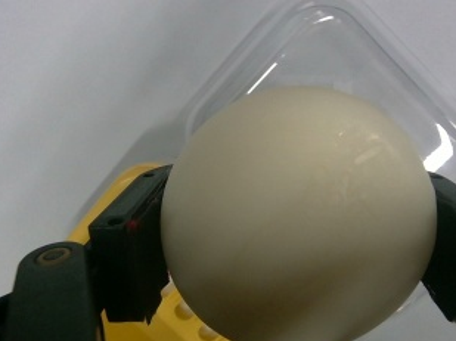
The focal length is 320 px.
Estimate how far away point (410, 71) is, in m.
0.143
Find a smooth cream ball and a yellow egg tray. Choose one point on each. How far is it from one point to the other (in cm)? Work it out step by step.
Smooth cream ball: at (298, 216), depth ≈ 7.1 cm
Yellow egg tray: at (176, 335), depth ≈ 17.2 cm
Gap across the image ≈ 9.3 cm
Depth gap = 17.2 − 7.1 = 10.1 cm
Distance = √(gap across the image² + depth gap²) = √(9.3² + 10.1²) = 13.7 cm
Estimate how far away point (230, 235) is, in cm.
7.3
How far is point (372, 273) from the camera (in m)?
0.074
